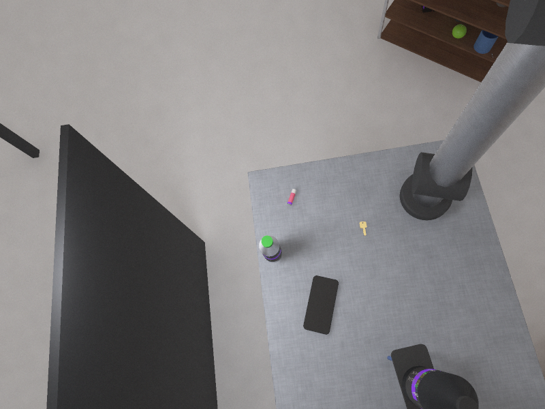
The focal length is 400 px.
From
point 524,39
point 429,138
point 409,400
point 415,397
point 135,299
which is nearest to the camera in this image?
point 524,39

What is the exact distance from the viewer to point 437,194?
1014 mm

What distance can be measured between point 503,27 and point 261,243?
1.686m

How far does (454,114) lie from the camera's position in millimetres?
2132

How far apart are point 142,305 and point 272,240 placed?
0.448 meters

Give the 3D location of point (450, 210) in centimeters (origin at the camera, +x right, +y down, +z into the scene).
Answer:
(52.1, 1.9, 116.8)

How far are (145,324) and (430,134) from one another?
1.691 meters

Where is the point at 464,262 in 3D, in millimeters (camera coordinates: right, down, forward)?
(539, 163, 1118)

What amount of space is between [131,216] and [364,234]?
69.0 cm

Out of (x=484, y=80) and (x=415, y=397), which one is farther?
(x=415, y=397)

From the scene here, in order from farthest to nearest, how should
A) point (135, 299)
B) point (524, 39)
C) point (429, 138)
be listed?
point (429, 138) → point (135, 299) → point (524, 39)

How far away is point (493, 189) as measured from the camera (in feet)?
6.507

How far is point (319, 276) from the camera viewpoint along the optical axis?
3.738 ft

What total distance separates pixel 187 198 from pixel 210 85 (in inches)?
27.72

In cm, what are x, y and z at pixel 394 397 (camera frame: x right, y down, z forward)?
(31.6, 49.7, 103.0)

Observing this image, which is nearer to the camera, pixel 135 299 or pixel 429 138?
pixel 135 299

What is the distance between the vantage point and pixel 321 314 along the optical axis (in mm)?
1105

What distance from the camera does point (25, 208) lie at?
2217 millimetres

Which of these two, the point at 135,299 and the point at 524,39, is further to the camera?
the point at 135,299

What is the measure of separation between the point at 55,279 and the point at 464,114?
86.4 centimetres

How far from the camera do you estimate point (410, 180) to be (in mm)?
1173

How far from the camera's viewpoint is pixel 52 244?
2132 millimetres

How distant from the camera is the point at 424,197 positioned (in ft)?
3.585
